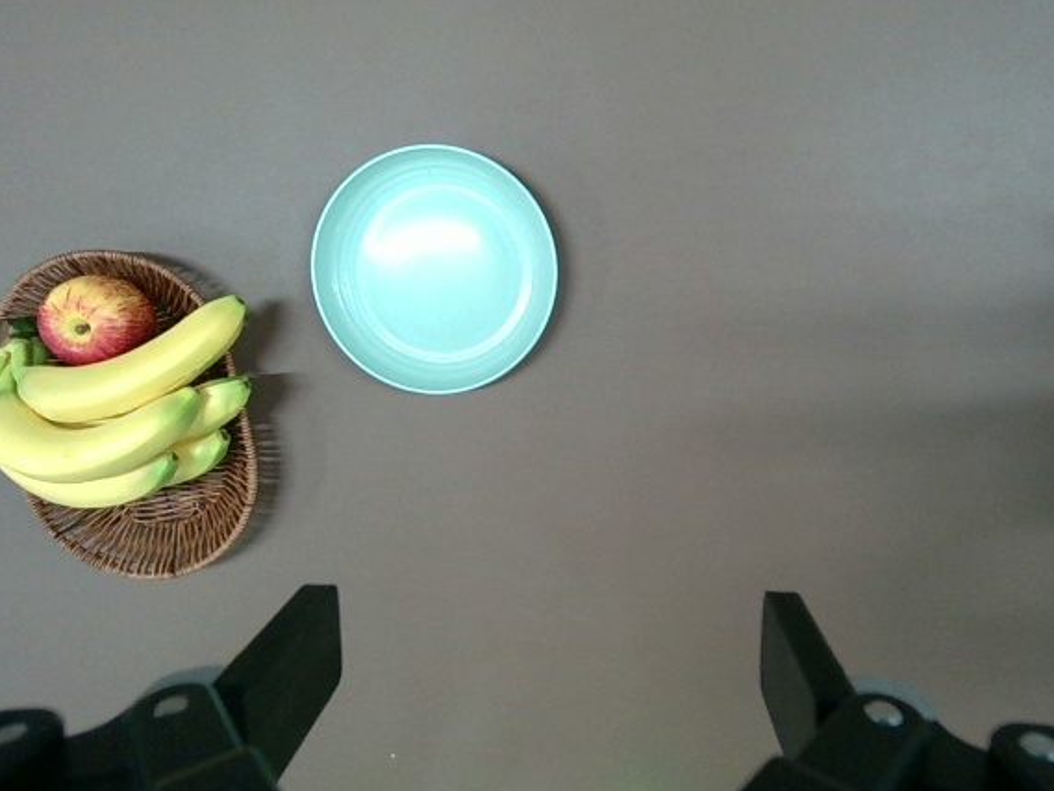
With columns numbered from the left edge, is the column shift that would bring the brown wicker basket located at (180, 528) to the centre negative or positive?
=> positive
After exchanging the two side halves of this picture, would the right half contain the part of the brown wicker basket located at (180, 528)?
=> yes
